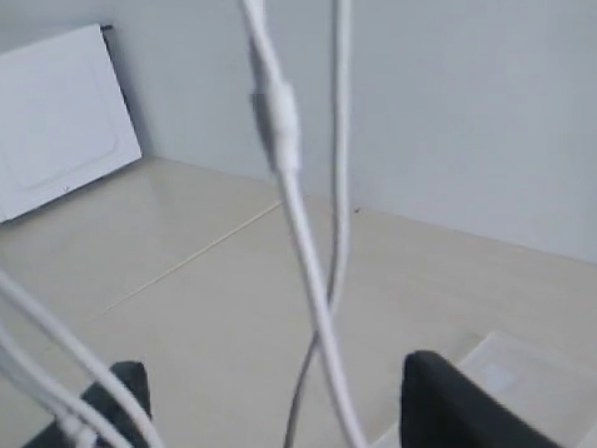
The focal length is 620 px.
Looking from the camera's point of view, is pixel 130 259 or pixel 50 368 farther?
pixel 130 259

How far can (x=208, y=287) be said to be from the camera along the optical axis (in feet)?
2.377

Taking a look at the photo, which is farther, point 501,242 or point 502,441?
point 501,242

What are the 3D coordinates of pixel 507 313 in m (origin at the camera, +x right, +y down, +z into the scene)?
(0.192, 0.083, 0.584)

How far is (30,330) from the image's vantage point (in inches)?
28.00

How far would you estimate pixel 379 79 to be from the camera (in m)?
0.706

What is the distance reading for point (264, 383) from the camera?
56.1 cm

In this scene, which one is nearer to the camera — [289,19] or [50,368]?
[50,368]

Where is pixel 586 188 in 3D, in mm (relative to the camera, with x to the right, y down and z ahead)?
(266, -33, 593)

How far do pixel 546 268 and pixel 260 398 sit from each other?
312 mm

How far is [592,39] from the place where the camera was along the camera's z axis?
52.9 cm

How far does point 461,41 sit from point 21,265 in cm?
65.9

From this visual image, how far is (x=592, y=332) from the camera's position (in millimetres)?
542

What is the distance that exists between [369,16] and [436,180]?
19.6cm

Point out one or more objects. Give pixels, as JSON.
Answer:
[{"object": "clear case", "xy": [547, 387]}, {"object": "cable", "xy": [298, 223]}]

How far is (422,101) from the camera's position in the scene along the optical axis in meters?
0.679

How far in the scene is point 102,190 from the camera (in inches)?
42.19

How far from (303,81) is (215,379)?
403mm
